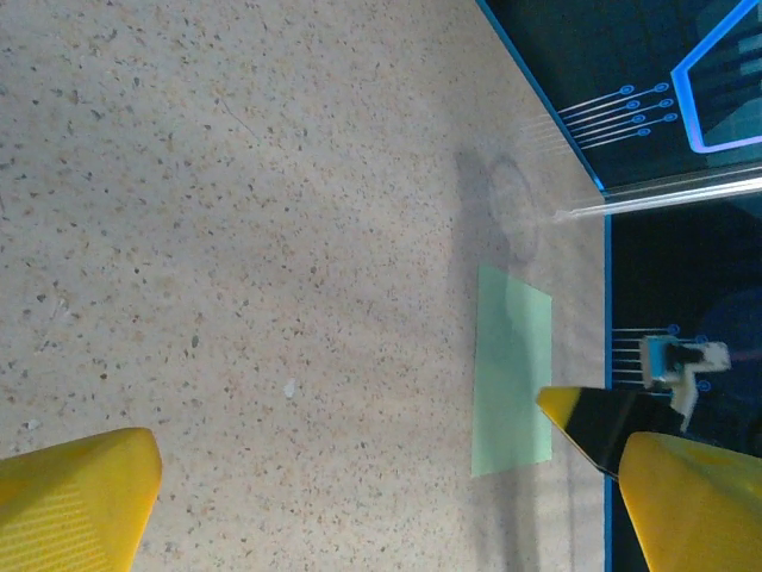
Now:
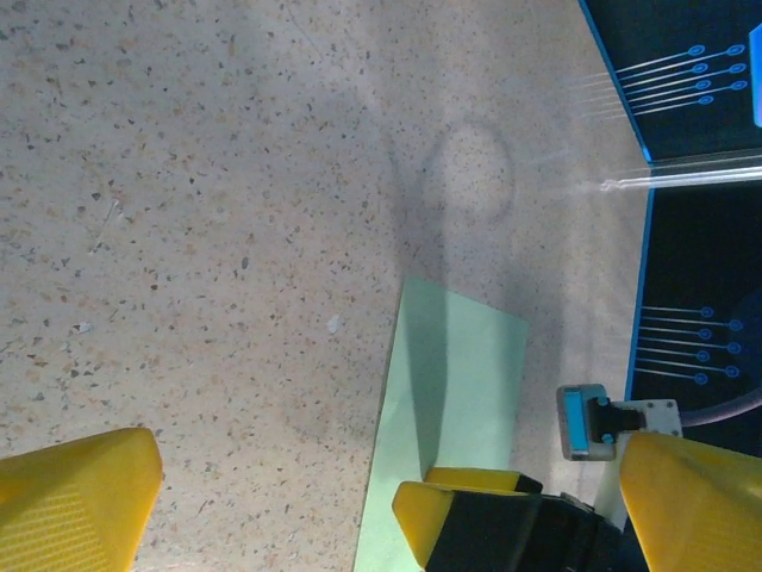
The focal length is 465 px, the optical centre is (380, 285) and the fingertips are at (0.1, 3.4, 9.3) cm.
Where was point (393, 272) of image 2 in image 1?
[347, 330]
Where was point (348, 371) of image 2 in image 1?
[308, 432]
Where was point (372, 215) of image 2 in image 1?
[321, 279]
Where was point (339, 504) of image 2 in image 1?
[309, 568]
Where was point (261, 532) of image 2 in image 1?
out of view
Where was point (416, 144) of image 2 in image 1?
[360, 207]
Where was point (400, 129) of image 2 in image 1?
[343, 195]
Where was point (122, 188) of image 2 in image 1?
[66, 287]
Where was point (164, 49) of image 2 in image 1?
[104, 154]
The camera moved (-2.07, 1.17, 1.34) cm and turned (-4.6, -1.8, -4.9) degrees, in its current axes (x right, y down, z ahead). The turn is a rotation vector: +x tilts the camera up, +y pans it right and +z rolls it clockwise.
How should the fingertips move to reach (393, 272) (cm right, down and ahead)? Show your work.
In image 1: (347, 330)
Lens distortion: small
With the camera's turn undone = (347, 330) rotated by (4.6, 1.8, 4.9) degrees = (360, 290)
Parallax in x = 360 − 393 = -33 px
Pixels from centre = 360 − 380 = -20 px
Depth = (focal length × move right − pixels from centre × move ahead) / parallax = (465 × (-2.07) − (-20) × 1.34) / (-33) = (-962.55 − (-26.8)) / (-33) = -935.75 / (-33) = 28.4 cm
Right of the camera = (x − centre x) × depth / focal length = (393 − 380) × 28.4 / 465 = 0.8 cm
Down from the camera = (y − centre y) × depth / focal length = (272 − 285) × 28.4 / 465 = -0.8 cm
From the fingertips = (right, down, depth) − fingertips = (0.8, -0.8, 28.4) − (0.1, 3.4, 9.3) = (0.7, -4.2, 19.1) cm
Between the fingers? no
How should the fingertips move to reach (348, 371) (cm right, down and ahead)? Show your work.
In image 1: (308, 432)
Lens distortion: small
With the camera's turn undone = (308, 432) rotated by (4.6, 1.8, 4.9) degrees = (314, 385)
Parallax in x = 314 − 348 = -34 px
Pixels from centre = 314 − 380 = -66 px
Depth = (focal length × move right − pixels from centre × move ahead) / parallax = (465 × (-2.07) − (-66) × 1.34) / (-34) = (-962.55 − (-88.44)) / (-34) = -874.11 / (-34) = 25.7 cm
Right of the camera = (x − centre x) × depth / focal length = (348 − 380) × 25.7 / 465 = -1.8 cm
Down from the camera = (y − centre y) × depth / focal length = (371 − 285) × 25.7 / 465 = 4.8 cm
From the fingertips = (right, down, depth) − fingertips = (-1.8, 4.8, 25.7) − (0.1, 3.4, 9.3) = (-1.9, 1.4, 16.4) cm
Between the fingers? no
